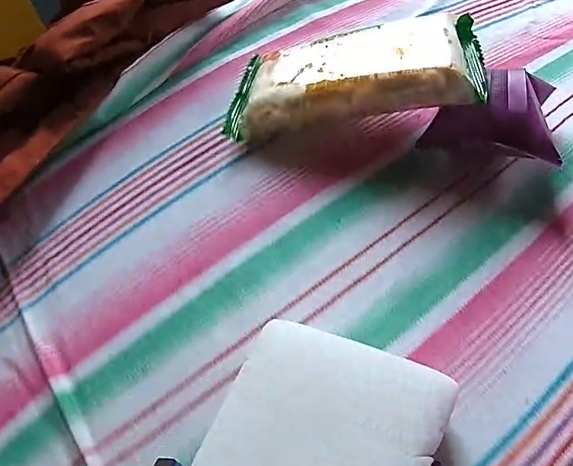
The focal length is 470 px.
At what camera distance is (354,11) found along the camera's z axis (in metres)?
0.270

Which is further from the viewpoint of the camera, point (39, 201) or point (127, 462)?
point (39, 201)

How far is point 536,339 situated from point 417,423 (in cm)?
5.8

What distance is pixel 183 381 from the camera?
0.456 feet

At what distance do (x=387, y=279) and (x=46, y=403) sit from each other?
12.7cm

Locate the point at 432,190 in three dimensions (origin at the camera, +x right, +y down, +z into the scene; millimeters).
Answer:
(56, -18, 174)

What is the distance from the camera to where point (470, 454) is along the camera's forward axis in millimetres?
113

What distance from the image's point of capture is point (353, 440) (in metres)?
0.103

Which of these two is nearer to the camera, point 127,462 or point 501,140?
point 127,462

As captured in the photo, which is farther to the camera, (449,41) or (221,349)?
(449,41)

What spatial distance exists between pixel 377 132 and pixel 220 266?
3.52 inches

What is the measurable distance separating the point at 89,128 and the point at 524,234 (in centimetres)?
20.8

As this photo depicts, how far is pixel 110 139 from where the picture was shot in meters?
0.224

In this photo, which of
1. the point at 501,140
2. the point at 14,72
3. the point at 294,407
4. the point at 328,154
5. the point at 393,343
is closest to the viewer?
the point at 294,407

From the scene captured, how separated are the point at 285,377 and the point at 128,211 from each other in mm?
109

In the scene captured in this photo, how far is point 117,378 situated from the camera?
14.3cm

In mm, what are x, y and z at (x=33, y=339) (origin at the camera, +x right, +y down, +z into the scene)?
(-98, 36, 158)

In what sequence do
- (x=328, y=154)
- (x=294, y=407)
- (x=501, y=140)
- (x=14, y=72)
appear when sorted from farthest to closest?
(x=14, y=72)
(x=328, y=154)
(x=501, y=140)
(x=294, y=407)

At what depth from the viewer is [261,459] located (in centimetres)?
10.4

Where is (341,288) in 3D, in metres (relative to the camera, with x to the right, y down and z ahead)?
(0.018, 0.018, 0.153)

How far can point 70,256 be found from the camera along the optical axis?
0.180 metres

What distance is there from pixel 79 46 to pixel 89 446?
7.71 inches

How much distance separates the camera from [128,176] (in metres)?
0.204
